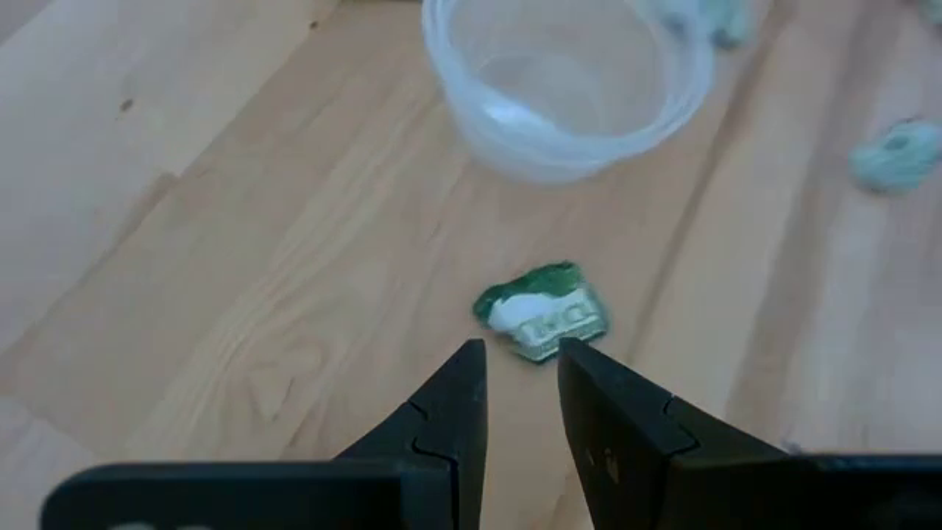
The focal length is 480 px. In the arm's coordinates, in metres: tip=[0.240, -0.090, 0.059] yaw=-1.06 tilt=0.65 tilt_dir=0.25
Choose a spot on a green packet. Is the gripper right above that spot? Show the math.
Green packet: pixel (540, 308)
Where the gripper would land: (465, 374)
Error right in the picture ≈ 0.029 m
Error up in the picture ≈ 0.026 m
Picture right, in the arm's axes = (cos(yaw), sin(yaw)) = (cos(-1.06), sin(-1.06)) = (0.489, -0.872)
Picture up, in the arm's axes = (-sin(yaw), cos(yaw)) = (0.872, 0.489)
Move = error right * picture right + error up * picture up = 0.029 * (0.489, -0.872) + 0.026 * (0.872, 0.489) = (0.037, -0.013) m
Target = tip + move = (0.240, -0.090) + (0.037, -0.013) = (0.277, -0.103) m
Distance to move = sqrt(0.037^2 + (-0.013)^2) = 0.039 m
Lined up (within 0.02 m)? 0.039 >= 0.02, so no
